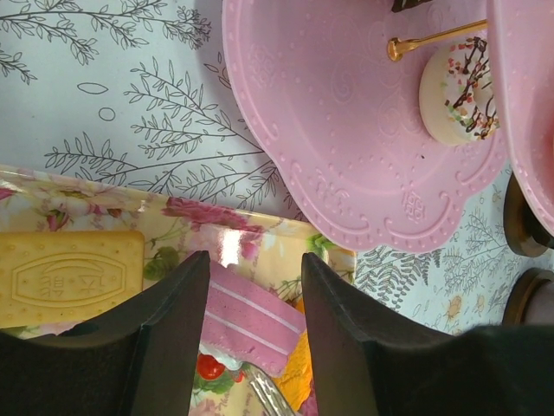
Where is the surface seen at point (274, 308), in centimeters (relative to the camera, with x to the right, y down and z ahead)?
(-0.1, 5.1, 19.1)

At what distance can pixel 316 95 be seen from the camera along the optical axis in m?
0.209

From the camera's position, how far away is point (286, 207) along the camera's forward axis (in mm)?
212

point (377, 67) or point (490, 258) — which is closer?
point (377, 67)

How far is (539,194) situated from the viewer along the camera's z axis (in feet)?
0.457

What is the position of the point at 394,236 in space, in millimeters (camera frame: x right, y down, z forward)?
(75, 18, 242)

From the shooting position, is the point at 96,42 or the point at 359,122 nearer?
the point at 96,42

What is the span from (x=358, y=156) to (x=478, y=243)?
0.590 ft

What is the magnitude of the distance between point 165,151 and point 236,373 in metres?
0.123

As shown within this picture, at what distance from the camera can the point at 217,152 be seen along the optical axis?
18.4 cm

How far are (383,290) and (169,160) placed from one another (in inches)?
7.10

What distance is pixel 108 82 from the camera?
152 mm

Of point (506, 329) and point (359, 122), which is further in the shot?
point (359, 122)

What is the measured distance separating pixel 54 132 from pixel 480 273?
35.6cm

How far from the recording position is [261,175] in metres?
0.200

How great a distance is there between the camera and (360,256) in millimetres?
252

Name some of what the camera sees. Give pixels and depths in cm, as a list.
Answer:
- pink cake (252, 316): 18.3 cm

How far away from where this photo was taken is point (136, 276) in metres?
0.154
